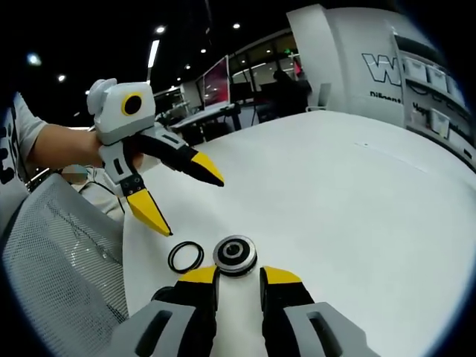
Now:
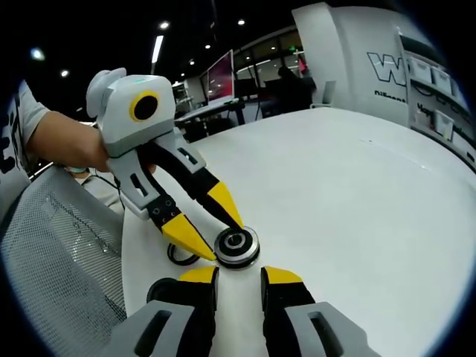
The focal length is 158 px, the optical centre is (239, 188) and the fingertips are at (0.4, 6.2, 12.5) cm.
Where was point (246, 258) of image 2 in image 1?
[244, 267]
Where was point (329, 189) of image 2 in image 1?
[325, 194]
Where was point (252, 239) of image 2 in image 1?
[249, 249]
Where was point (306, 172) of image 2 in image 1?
[302, 179]
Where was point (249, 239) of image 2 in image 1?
[246, 248]
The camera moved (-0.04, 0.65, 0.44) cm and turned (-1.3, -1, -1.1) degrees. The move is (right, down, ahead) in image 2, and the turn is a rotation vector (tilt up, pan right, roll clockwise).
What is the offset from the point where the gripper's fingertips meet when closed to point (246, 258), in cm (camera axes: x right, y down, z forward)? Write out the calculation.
Same point in image 1: (244, 267)
Lens distortion: small
Without the rotation = (244, 267) rotated by (1.3, 1, 1.1) degrees = (245, 263)
Disparity in y = 263 - 258 = 5 px, too small to triangulate
Depth: about 12.5 cm
Right of the camera: about 0.6 cm
Down from the camera: about 5.9 cm
Offset = (right, down, depth) - fingertips = (0.6, 5.9, 12.5) - (0.4, 6.2, 12.5) = (0.2, -0.3, 0.0) cm
Between the fingers? yes
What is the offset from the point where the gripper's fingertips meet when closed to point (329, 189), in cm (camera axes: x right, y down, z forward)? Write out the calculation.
Same point in image 1: (325, 194)
Lens distortion: too large to triangulate
Depth: about 19.5 cm
Right of the camera: about 12.6 cm
Down from the camera: about 0.1 cm
Offset = (right, down, depth) - fingertips = (12.6, 0.1, 19.5) - (0.4, 6.2, 12.5) = (12.2, -6.1, 7.0) cm
Between the fingers? no
